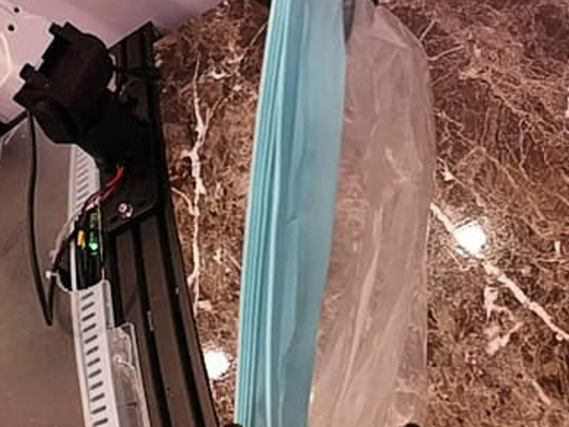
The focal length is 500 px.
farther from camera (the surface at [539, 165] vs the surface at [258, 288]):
surface at [539, 165]
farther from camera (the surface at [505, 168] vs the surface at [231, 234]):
surface at [231, 234]
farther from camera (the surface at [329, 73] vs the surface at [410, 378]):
surface at [410, 378]
